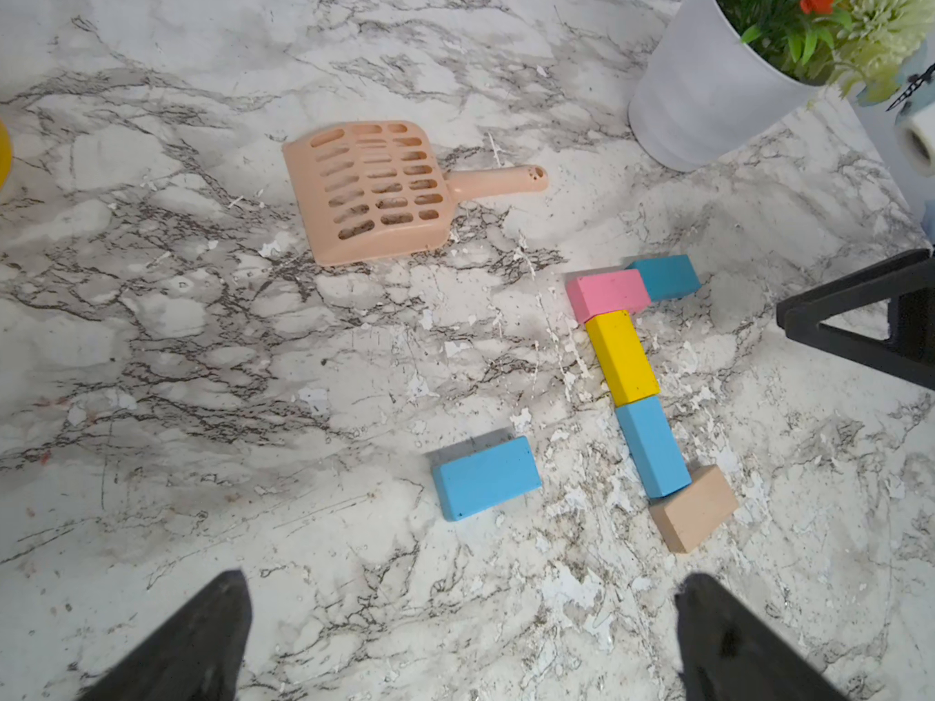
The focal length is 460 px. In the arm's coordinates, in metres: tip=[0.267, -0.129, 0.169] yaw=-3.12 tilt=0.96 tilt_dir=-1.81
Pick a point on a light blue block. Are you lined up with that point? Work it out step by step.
Light blue block: at (492, 476)
Where the gripper would land if lowered straight down: (349, 574)
Gap right in the image ≈ 0.073 m
Gap up in the image ≈ 0.046 m
Image right, in the arm's axes = (cos(yaw), sin(yaw)) = (cos(-3.12), sin(-3.12)) = (-1.000, -0.022)
Image up, in the arm's axes = (-sin(yaw), cos(yaw)) = (0.022, -1.000)
Move = gap right · image right + gap up · image up = 0.073 · (-1.000, -0.022) + 0.046 · (0.022, -1.000) = (-0.072, -0.048) m
Target = tip + move = (0.267, -0.129) + (-0.072, -0.048) = (0.195, -0.177) m
Length of the move = √((-0.072)² + (-0.048)²) = 0.087 m
Lined up (within 0.02 m)? 0.087 ≥ 0.02, so no
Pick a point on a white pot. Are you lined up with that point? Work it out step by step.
White pot: at (709, 97)
Where the gripper would land if lowered straight down: (349, 574)
Gap right in the image ≈ 0.239 m
Gap up in the image ≈ 0.319 m
Image right, in the arm's axes = (cos(yaw), sin(yaw)) = (cos(-3.12), sin(-3.12)) = (-1.000, -0.022)
Image up, in the arm's axes = (-sin(yaw), cos(yaw)) = (0.022, -1.000)
Move = gap right · image right + gap up · image up = 0.239 · (-1.000, -0.022) + 0.319 · (0.022, -1.000) = (-0.232, -0.324) m
Target = tip + move = (0.267, -0.129) + (-0.232, -0.324) = (0.035, -0.453) m
Length of the move = √((-0.232)² + (-0.324)²) = 0.398 m
Lined up (within 0.02 m)? 0.398 ≥ 0.02, so no
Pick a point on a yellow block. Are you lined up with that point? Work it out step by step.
Yellow block: at (612, 332)
Where the gripper would land if lowered straight down: (349, 574)
Gap right in the image ≈ 0.164 m
Gap up in the image ≈ 0.140 m
Image right, in the arm's axes = (cos(yaw), sin(yaw)) = (cos(-3.12), sin(-3.12)) = (-1.000, -0.022)
Image up, in the arm's axes = (-sin(yaw), cos(yaw)) = (0.022, -1.000)
Move = gap right · image right + gap up · image up = 0.164 · (-1.000, -0.022) + 0.140 · (0.022, -1.000) = (-0.161, -0.144) m
Target = tip + move = (0.267, -0.129) + (-0.161, -0.144) = (0.106, -0.273) m
Length of the move = √((-0.161)² + (-0.144)²) = 0.216 m
Lined up (within 0.02 m)? 0.216 ≥ 0.02, so no
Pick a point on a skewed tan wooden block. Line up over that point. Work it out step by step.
Skewed tan wooden block: at (699, 507)
Where the gripper would land if lowered straight down: (349, 574)
Gap right in the image ≈ 0.217 m
Gap up in the image ≈ 0.035 m
Image right, in the arm's axes = (cos(yaw), sin(yaw)) = (cos(-3.12), sin(-3.12)) = (-1.000, -0.022)
Image up, in the arm's axes = (-sin(yaw), cos(yaw)) = (0.022, -1.000)
Move = gap right · image right + gap up · image up = 0.217 · (-1.000, -0.022) + 0.035 · (0.022, -1.000) = (-0.216, -0.040) m
Target = tip + move = (0.267, -0.129) + (-0.216, -0.040) = (0.051, -0.169) m
Length of the move = √((-0.216)² + (-0.040)²) = 0.220 m
Lined up to begin with (within 0.02 m)? 0.220 ≥ 0.02, so no
